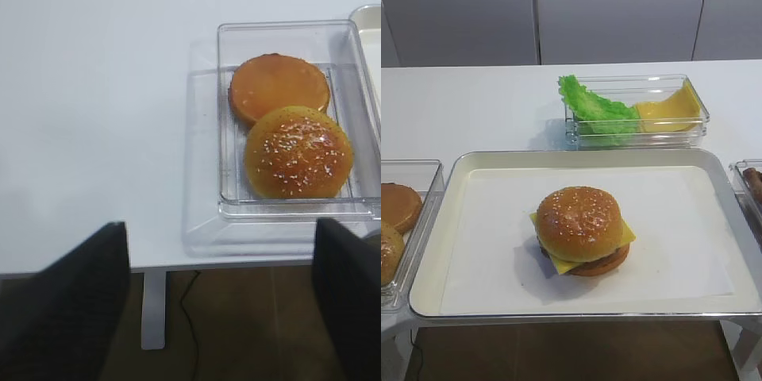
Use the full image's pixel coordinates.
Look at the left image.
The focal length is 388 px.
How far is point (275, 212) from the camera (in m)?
0.293
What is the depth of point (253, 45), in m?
0.436
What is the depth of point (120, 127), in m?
0.390
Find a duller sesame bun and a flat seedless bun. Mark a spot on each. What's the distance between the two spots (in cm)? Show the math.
Duller sesame bun: at (298, 153), depth ≈ 29.8 cm
Flat seedless bun: at (278, 86), depth ≈ 37.5 cm
Difference across the image ≈ 6.8 cm
Depth difference = 37.5 − 29.8 = 7.7 cm
Straight-line distance = √(difference across the image² + depth difference²) = √(6.8² + 7.7²) = 10.3 cm
